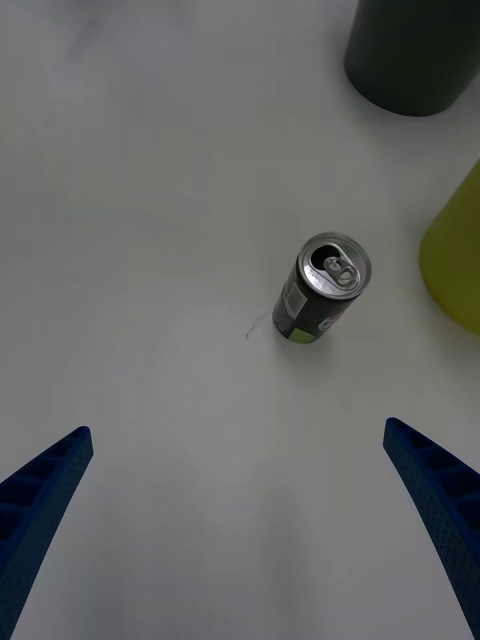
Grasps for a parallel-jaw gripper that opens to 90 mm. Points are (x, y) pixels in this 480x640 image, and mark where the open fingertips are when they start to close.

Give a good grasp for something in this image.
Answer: [[282, 253], [360, 313]]

